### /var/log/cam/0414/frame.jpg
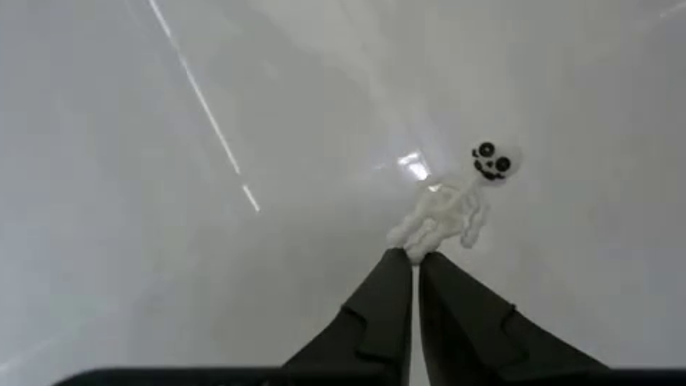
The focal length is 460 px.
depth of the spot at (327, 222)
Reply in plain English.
Measured from the camera, the spot at (327, 222) is 0.164 m away.
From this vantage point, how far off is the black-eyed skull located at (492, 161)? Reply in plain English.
The black-eyed skull located at (492, 161) sits 0.162 m from the camera.
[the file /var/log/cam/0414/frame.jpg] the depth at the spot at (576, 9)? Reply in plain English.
From the look of it, the spot at (576, 9) is 0.167 m from the camera.
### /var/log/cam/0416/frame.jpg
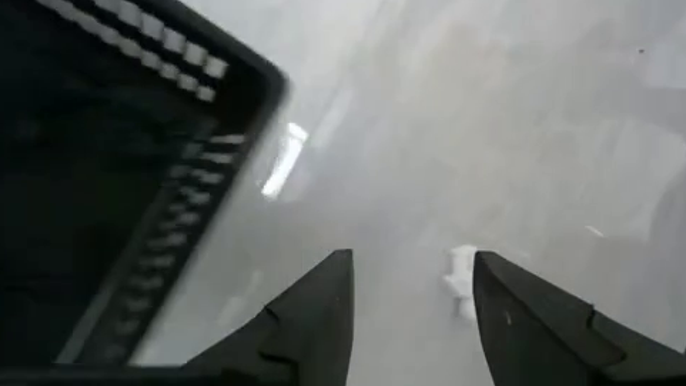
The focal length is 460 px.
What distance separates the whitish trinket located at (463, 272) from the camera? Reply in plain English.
The whitish trinket located at (463, 272) lies at roughly 0.216 m from the camera.
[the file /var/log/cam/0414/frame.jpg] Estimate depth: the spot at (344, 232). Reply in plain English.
Looking through the camera, the spot at (344, 232) is about 0.163 m away.
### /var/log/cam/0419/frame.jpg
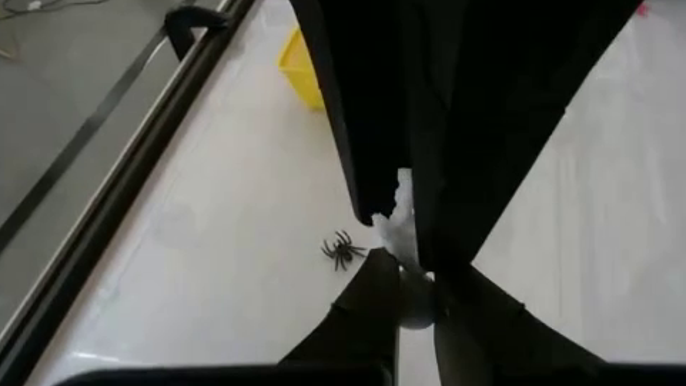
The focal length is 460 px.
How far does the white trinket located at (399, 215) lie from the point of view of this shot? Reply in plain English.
The white trinket located at (399, 215) is at a depth of 0.105 m.
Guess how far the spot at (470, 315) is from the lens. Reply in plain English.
The camera's distance to the spot at (470, 315) comes out to 0.072 m.
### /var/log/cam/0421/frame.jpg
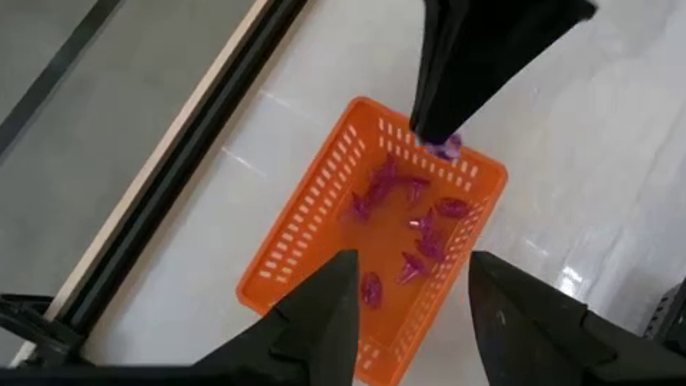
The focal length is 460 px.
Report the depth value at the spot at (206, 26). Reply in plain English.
The camera is separated from the spot at (206, 26) by 1.443 m.
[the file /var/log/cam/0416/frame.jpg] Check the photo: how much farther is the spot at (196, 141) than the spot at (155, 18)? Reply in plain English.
The additional distance from the camera to the spot at (196, 141), beyond the spot at (155, 18), is 0.044 m.
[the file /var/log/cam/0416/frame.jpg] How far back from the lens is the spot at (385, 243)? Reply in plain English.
Seen from the camera, the spot at (385, 243) lies at a depth of 0.206 m.
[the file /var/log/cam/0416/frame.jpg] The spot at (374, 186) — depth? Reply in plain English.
The spot at (374, 186) appears at a camera distance of 0.204 m.
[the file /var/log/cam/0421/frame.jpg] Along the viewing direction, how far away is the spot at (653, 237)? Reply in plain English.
Looking through the camera, the spot at (653, 237) is about 0.305 m away.
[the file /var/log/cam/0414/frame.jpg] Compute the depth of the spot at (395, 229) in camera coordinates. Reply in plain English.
The spot at (395, 229) appears at a camera distance of 0.159 m.
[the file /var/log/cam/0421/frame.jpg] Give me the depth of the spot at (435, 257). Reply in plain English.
The spot at (435, 257) lies at roughly 0.321 m from the camera.
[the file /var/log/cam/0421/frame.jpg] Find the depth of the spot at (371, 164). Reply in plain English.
The camera is separated from the spot at (371, 164) by 0.348 m.
